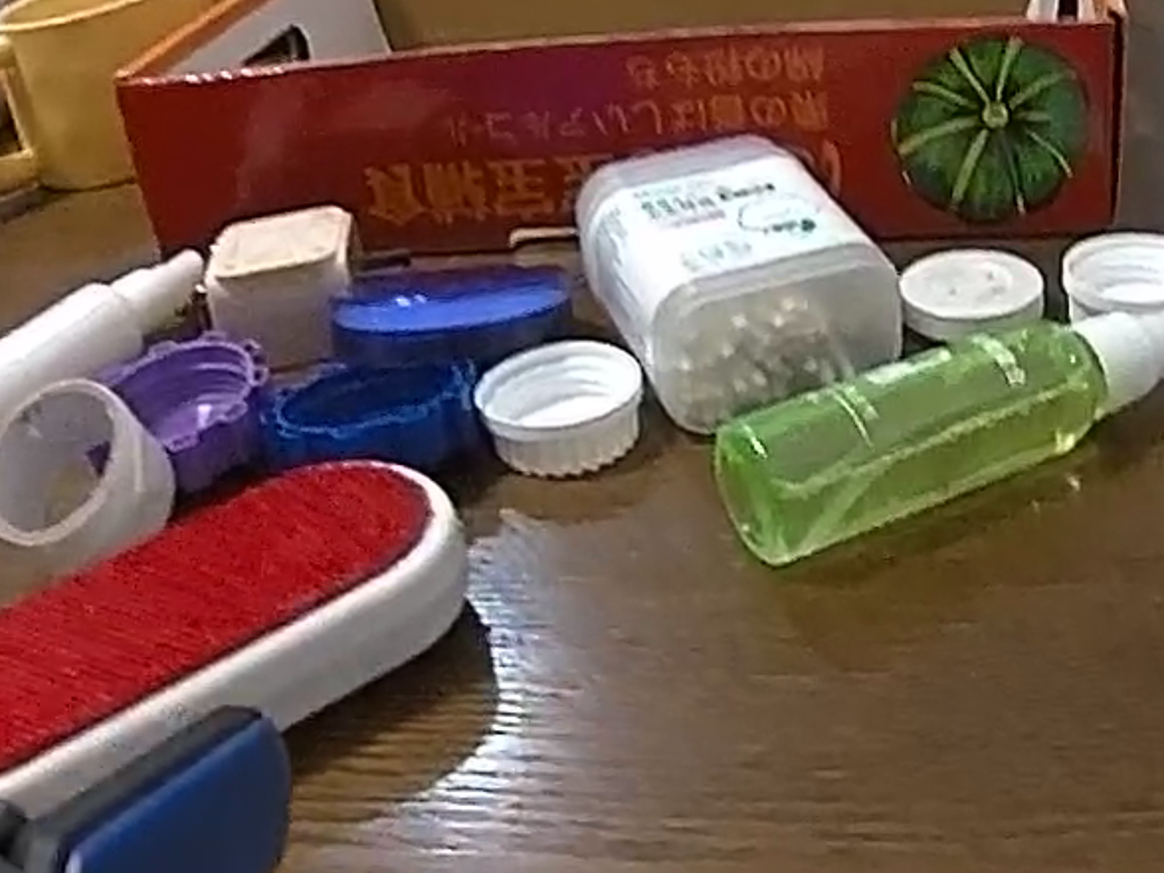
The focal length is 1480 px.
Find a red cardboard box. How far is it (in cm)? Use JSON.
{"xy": [927, 40], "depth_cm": 42.4}
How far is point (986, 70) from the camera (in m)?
0.427
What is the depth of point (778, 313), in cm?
35.9
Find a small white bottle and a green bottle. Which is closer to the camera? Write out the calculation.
Small white bottle: at (101, 327), depth ≈ 40.9 cm
Green bottle: at (818, 470), depth ≈ 30.8 cm
Compare the depths: 30.8 < 40.9
Closer to the camera: green bottle
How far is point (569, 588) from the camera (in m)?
0.319
